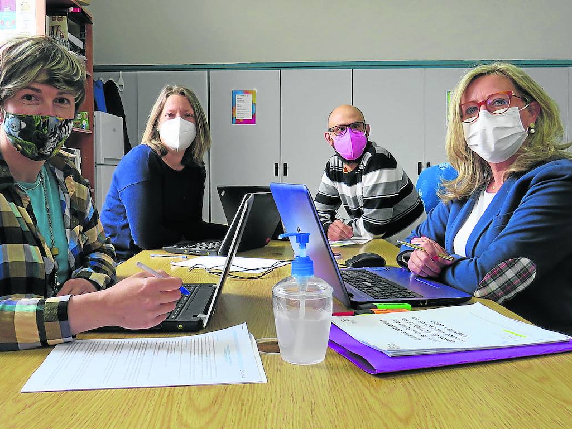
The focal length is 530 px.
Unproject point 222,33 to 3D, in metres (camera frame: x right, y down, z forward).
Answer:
(-0.54, -1.55, 4.50)

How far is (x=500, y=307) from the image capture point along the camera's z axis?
108cm

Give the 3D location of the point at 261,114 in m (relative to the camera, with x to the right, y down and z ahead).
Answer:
(-0.20, -0.81, 4.29)

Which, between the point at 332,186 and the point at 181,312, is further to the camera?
the point at 332,186

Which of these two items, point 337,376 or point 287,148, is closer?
point 337,376

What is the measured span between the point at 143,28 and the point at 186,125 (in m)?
2.55

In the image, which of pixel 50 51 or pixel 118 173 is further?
pixel 118 173

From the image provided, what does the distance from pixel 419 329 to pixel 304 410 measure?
0.32 metres

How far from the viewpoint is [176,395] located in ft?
2.02

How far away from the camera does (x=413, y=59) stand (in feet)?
14.7

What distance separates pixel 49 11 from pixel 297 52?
2030mm

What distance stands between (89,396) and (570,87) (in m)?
4.70

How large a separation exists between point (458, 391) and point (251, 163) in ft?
12.3

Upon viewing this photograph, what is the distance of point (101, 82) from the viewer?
4.04 m

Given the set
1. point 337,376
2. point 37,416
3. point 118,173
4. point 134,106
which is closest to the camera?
point 37,416

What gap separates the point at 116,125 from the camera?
3.96 meters

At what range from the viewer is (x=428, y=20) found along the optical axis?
454 cm

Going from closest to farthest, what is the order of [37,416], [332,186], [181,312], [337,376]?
[37,416]
[337,376]
[181,312]
[332,186]

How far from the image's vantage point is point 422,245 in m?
1.33

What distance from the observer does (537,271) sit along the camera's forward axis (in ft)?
4.05

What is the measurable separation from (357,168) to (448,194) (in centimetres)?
103

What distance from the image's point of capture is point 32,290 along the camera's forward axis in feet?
3.44

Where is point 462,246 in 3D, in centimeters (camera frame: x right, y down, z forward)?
(50, 9, 155)
